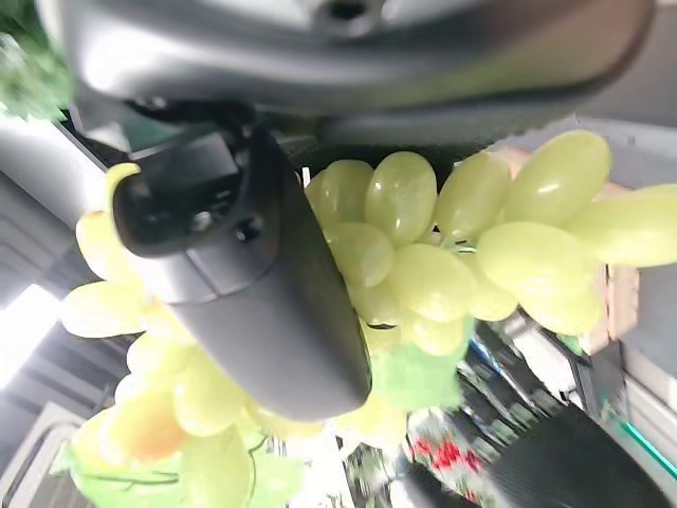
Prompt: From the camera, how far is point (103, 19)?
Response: 4.0 cm

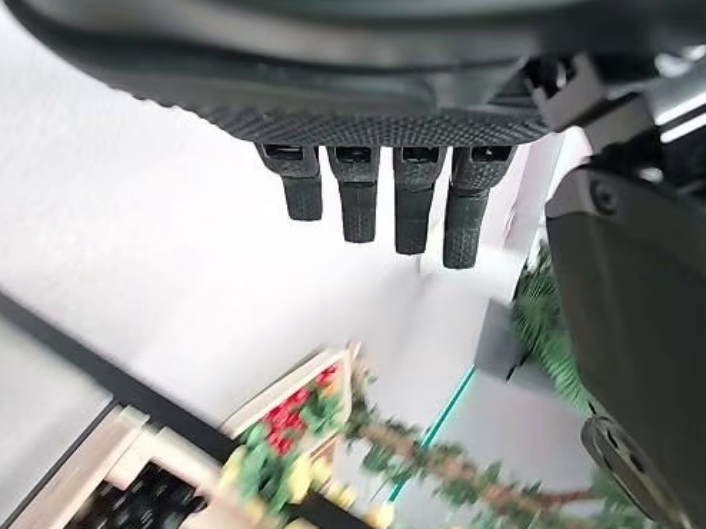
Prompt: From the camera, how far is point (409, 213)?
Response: 16.3 cm

